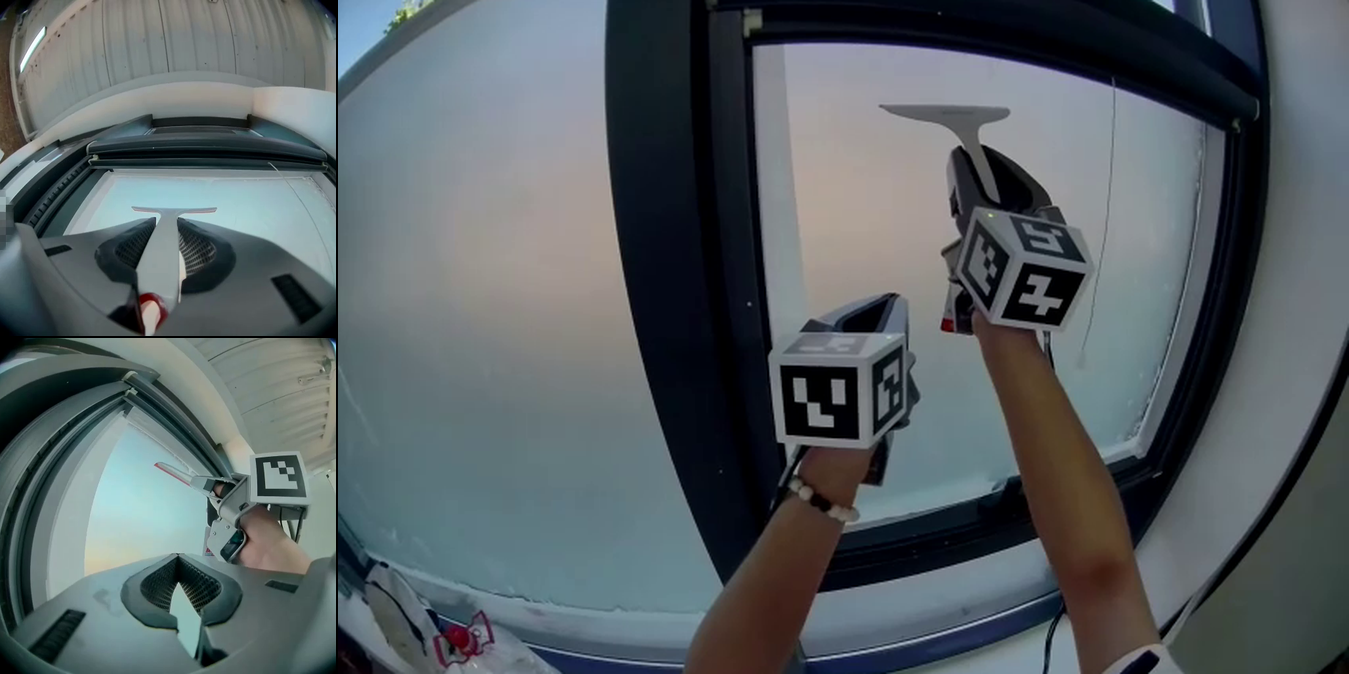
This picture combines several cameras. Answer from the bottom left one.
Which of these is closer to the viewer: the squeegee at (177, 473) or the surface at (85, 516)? surface at (85, 516)
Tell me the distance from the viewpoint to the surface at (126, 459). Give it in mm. 209
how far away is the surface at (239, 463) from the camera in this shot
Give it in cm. 74.2
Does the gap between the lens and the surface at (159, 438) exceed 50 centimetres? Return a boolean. False
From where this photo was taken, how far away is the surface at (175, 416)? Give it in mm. 193
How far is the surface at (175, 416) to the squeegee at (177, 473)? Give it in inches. 5.8
